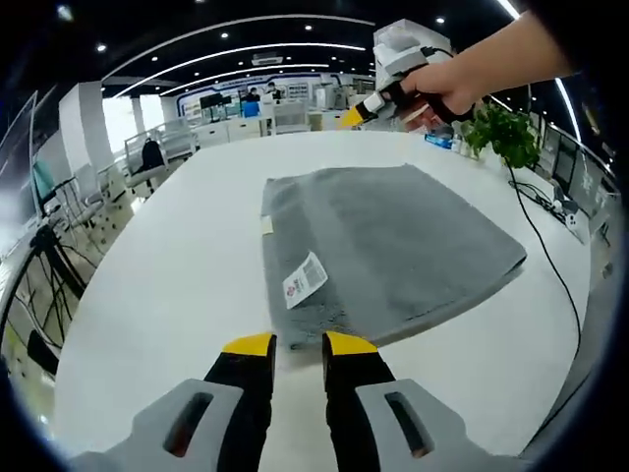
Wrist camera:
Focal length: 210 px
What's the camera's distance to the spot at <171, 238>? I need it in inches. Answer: 10.6 in, roughly.
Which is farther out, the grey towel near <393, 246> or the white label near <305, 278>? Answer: The grey towel lies farther out.
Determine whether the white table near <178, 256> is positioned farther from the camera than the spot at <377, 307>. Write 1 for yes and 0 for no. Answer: 1
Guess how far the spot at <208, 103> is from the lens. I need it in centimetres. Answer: About 408.5 cm.
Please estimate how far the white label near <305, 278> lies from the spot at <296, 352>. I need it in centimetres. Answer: It's about 6.2 cm.
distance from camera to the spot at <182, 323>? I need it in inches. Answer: Somewhere near 6.3 in.
